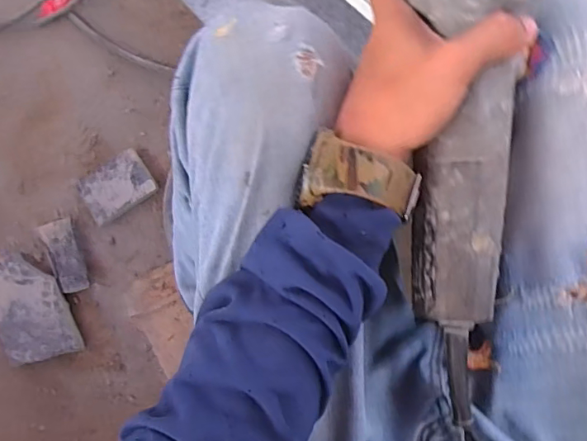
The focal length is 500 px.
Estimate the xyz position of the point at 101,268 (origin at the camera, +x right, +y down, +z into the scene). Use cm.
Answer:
(-31.2, 7.9, 78.7)

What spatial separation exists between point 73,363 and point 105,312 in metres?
0.10

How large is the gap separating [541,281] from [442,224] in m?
0.09

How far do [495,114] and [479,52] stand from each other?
0.04 m

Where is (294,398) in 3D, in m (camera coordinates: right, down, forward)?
(0.000, 0.097, 0.264)

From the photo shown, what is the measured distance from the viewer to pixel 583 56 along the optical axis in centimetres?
31.7

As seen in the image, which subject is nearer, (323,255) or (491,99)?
(323,255)

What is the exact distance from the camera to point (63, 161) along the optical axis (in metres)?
0.81

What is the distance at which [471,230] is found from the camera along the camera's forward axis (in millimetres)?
298

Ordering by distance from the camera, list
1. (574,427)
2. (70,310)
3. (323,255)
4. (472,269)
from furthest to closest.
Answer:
(70,310)
(574,427)
(472,269)
(323,255)

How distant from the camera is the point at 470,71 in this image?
28.3 centimetres

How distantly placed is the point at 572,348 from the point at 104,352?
0.67 m

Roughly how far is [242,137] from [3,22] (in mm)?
707

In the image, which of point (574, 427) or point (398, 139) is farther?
point (574, 427)

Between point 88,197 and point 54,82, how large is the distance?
195mm

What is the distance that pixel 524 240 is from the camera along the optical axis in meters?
0.34

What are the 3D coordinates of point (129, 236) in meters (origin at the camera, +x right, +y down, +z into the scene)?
(-0.269, 0.028, 0.802)

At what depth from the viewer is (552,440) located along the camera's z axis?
33.0 cm

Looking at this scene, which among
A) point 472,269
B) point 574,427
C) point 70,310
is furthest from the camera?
point 70,310

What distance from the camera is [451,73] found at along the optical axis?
27.9cm

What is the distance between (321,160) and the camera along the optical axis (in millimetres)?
282

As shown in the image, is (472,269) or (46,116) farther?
(46,116)

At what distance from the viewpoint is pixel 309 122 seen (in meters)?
0.33
